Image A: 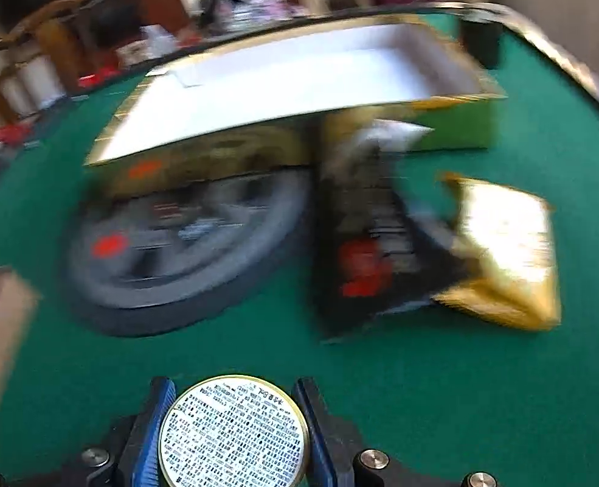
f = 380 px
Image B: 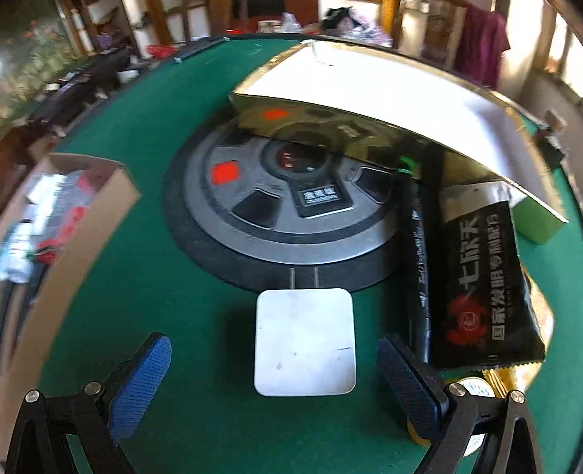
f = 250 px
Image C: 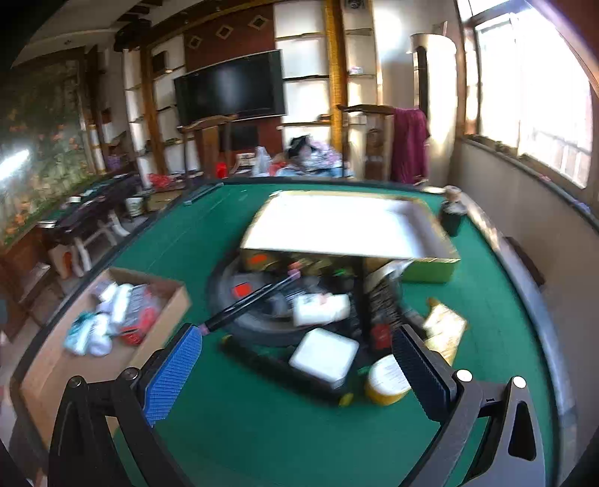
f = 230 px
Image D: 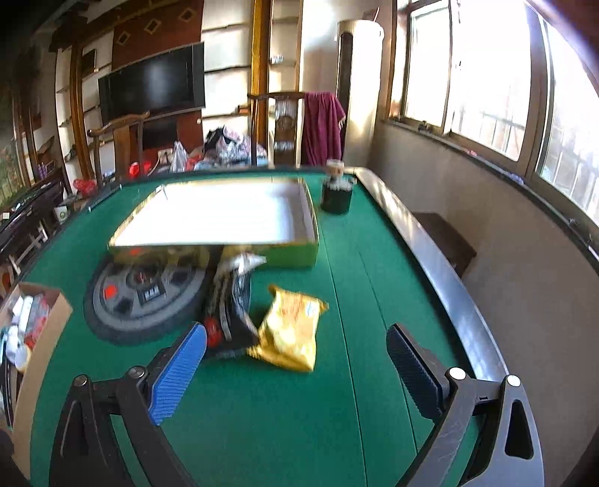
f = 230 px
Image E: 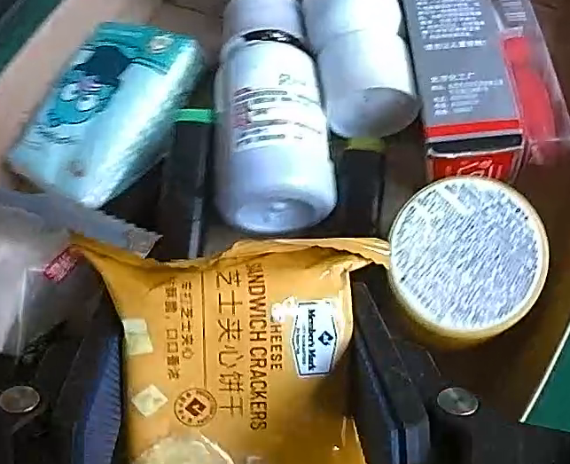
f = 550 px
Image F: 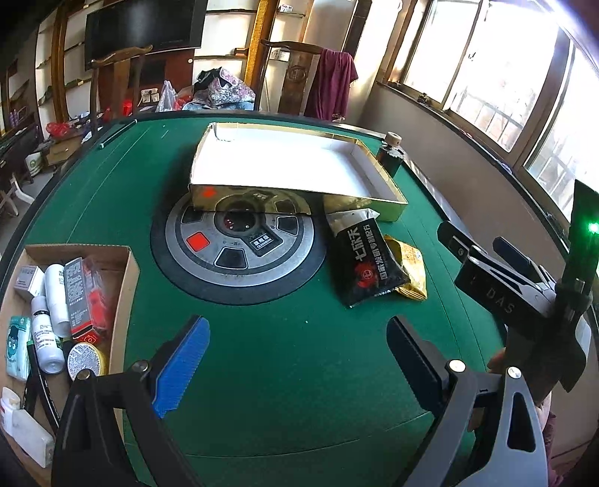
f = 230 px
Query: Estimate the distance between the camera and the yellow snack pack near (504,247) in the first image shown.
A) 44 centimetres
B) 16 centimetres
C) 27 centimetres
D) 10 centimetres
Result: B) 16 centimetres
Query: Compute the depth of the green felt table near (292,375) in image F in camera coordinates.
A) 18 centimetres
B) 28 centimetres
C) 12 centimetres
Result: A) 18 centimetres
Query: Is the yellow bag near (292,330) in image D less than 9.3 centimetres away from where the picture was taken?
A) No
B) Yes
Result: A) No
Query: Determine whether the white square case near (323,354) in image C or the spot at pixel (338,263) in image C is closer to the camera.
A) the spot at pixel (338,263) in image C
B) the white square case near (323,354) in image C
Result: B) the white square case near (323,354) in image C
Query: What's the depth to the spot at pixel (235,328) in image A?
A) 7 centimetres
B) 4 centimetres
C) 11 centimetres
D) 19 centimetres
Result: D) 19 centimetres
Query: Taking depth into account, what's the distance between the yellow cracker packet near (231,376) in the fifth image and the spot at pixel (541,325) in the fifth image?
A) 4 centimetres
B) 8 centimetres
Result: B) 8 centimetres
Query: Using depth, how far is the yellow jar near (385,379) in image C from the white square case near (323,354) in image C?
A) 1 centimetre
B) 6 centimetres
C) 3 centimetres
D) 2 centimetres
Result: B) 6 centimetres
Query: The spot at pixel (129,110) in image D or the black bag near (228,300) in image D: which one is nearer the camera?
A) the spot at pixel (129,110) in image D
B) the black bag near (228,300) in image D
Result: B) the black bag near (228,300) in image D
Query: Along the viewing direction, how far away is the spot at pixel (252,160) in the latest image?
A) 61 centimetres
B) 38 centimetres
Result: B) 38 centimetres
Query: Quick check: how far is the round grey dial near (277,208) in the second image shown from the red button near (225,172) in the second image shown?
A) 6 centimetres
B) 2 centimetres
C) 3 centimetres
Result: A) 6 centimetres
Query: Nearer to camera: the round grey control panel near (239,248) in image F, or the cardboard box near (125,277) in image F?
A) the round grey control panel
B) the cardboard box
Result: B) the cardboard box
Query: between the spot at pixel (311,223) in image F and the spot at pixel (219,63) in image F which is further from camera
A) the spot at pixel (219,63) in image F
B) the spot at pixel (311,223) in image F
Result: A) the spot at pixel (219,63) in image F
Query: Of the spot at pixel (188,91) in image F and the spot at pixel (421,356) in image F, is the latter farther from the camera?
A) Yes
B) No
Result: B) No
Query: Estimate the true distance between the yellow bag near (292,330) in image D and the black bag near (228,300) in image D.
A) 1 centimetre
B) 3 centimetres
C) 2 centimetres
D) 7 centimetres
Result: D) 7 centimetres
